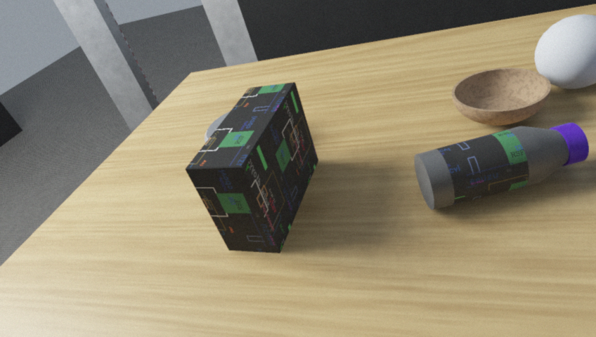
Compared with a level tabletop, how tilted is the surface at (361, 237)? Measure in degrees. 0 degrees
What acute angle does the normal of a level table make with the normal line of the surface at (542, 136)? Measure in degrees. 29 degrees
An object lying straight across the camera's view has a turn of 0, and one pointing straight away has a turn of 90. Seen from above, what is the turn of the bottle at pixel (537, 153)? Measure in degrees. 5 degrees
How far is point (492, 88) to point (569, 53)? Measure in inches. 2.8 inches
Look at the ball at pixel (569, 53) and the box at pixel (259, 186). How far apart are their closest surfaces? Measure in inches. 8.9 inches
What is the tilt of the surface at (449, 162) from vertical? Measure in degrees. 65 degrees
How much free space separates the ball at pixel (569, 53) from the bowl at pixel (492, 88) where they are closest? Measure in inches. 0.3 inches
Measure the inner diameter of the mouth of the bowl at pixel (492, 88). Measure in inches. 3.0 inches
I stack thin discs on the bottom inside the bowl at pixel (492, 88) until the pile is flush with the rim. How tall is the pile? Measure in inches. 0.9 inches
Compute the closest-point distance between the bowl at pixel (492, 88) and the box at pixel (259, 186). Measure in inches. 5.5 inches
